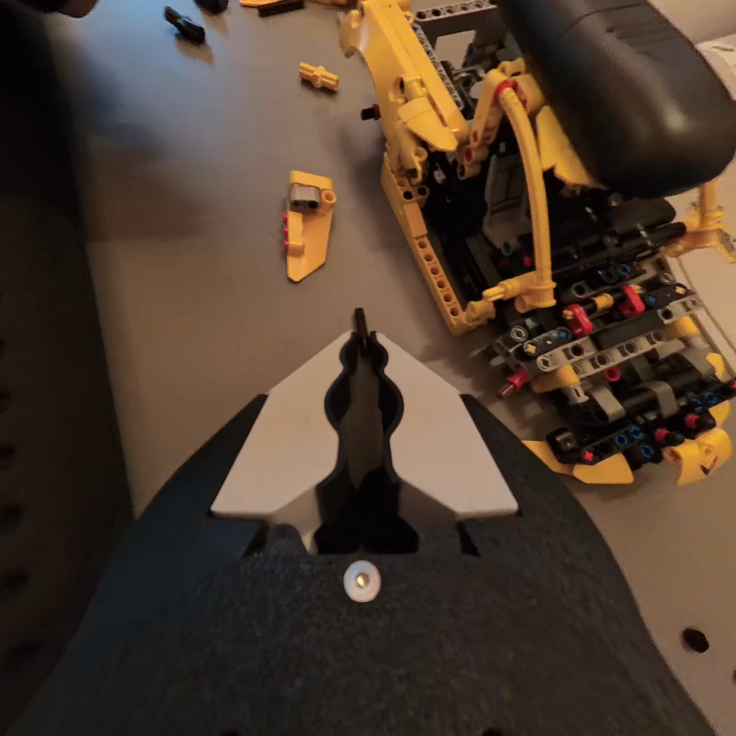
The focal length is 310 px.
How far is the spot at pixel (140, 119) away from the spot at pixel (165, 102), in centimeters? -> Around 1.8 cm, point to point.
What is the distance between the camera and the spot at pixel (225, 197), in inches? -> That's 6.6 in.
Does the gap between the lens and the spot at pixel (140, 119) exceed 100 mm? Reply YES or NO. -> YES
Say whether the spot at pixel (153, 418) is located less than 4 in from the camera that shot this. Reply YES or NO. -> NO
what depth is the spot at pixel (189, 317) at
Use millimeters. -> The spot at pixel (189, 317) sits about 150 mm away.
